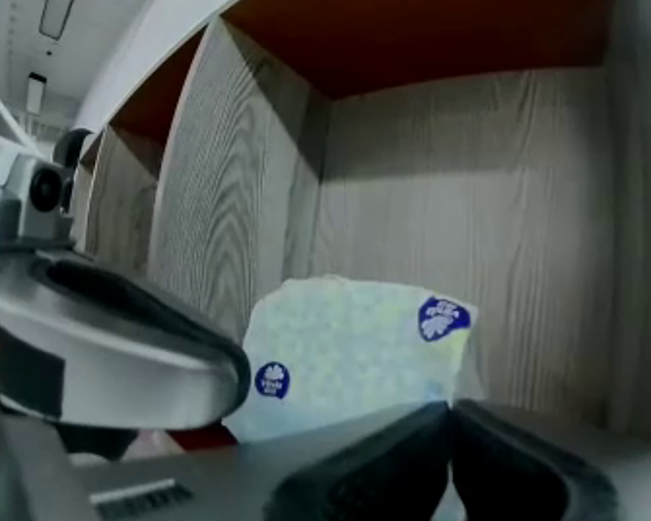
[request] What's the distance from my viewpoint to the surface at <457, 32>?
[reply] 5.8 in
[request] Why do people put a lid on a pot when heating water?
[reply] A lid keeps heat in, so the water boils faster.
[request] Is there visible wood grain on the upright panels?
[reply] Yes, there is.
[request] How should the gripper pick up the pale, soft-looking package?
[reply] Grip it gently but securely so that it does not tear or slip.
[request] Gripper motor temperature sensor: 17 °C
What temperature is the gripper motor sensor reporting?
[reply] The gripper motor sensor is reporting 17 °C.
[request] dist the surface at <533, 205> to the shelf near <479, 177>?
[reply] 1.7 in
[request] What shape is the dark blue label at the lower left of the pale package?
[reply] Round
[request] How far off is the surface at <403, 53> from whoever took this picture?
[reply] 7.3 in
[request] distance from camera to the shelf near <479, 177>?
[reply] 7.0 in
